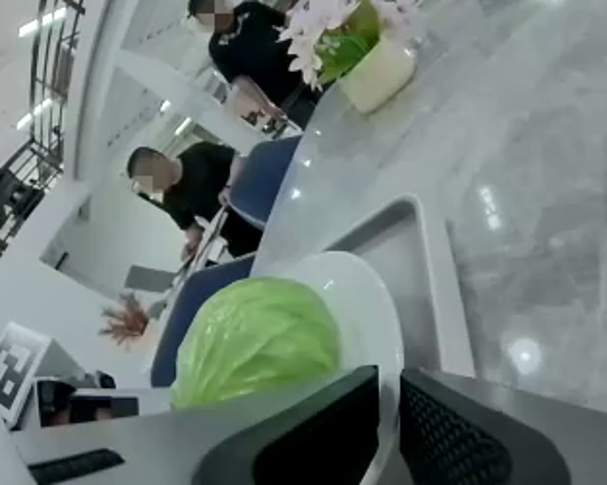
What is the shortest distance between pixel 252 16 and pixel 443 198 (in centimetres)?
196.8

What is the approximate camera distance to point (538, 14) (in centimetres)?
20.4

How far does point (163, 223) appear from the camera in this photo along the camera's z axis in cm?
512.3

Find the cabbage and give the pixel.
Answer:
(256, 339)

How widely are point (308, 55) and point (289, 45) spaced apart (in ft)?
5.201

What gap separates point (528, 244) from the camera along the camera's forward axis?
0.133 meters

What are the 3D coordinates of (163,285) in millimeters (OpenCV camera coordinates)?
(-685, 205, 1433)

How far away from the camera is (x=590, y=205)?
4.19 inches

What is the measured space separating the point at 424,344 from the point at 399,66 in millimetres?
411

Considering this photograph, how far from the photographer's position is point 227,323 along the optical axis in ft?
0.440

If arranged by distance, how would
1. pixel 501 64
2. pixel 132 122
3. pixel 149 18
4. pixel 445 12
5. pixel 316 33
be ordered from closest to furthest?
1. pixel 501 64
2. pixel 316 33
3. pixel 445 12
4. pixel 149 18
5. pixel 132 122

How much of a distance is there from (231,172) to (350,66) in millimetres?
1309

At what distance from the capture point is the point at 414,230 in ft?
0.682

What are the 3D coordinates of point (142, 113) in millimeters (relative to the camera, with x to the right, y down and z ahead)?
(-2772, -2067, 4597)

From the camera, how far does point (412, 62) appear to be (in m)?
0.394

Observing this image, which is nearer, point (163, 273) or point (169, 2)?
point (163, 273)

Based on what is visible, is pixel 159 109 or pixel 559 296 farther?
pixel 159 109

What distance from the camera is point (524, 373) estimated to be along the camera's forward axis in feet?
0.351
